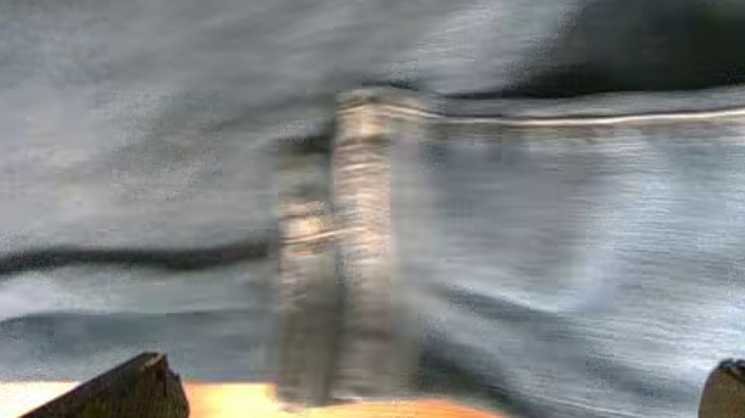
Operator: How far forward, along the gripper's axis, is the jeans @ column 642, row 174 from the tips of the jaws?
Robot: Measured along the approach axis, the fingertips are short of the jeans @ column 642, row 174 by 11.3cm.
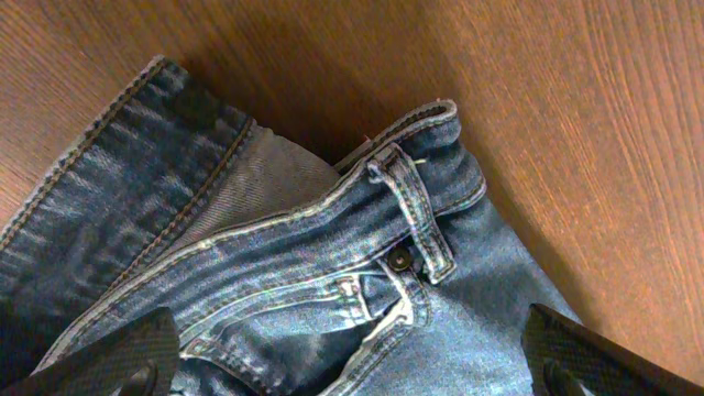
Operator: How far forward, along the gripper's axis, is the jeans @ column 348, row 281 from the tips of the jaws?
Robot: Measured along the approach axis, the fingertips are short of the jeans @ column 348, row 281 by 4.3cm.
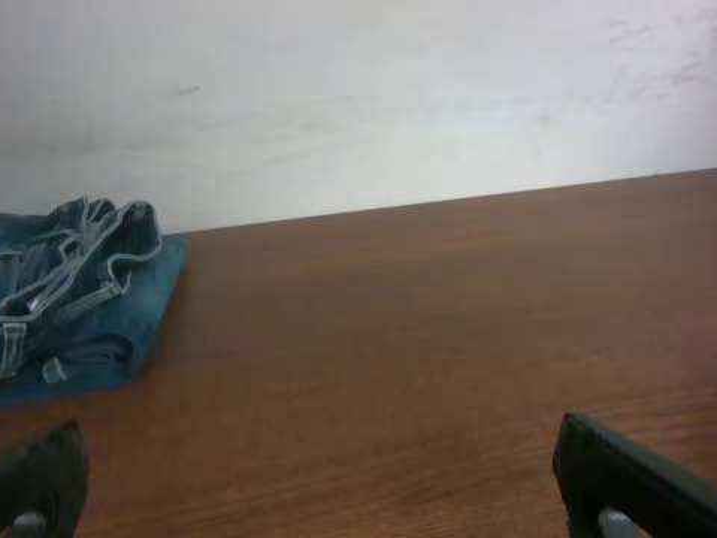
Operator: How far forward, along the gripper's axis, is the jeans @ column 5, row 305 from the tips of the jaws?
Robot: Measured along the approach axis, the fingertips are short of the jeans @ column 5, row 305 by 21.0cm.
